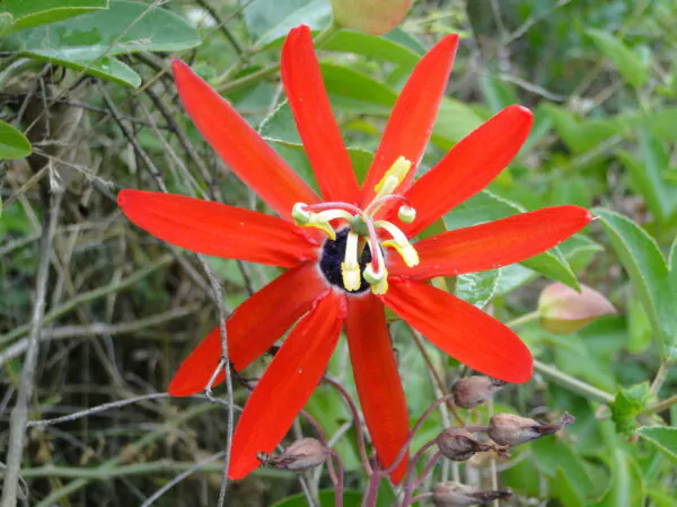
### What distance is there between the red passionflower at 349,249 and the green leaf at 500,211 in centimetres?
6.1

### For the flower center and the green leaf at 500,211, which is farther from the camera?
green leaf

### Work out how long the red petal at 217,229 is. [centimetres]
3.7

### Guess the length of the brown seed capsule at 521,428. [centimetres]
1.7

### I want to know how far the brown seed capsule at 521,428 is from the camera. [centimetres]
22.6

### Any idea how wide the red passionflower is in centimetres?
8.6

